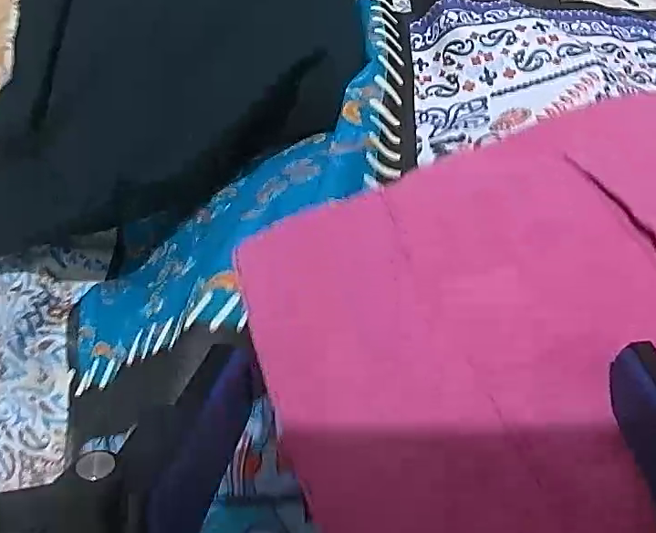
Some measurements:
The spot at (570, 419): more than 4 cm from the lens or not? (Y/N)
Y

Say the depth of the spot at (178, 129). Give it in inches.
Roughly 9.5 in from the viewpoint.

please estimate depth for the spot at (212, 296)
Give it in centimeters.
19.0 cm from the camera.

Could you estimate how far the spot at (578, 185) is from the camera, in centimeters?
The camera is 14.0 cm from the spot at (578, 185).

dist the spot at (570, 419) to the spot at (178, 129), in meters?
approx 0.203 m

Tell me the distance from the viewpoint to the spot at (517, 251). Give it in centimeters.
I'd estimate 12.9 cm.

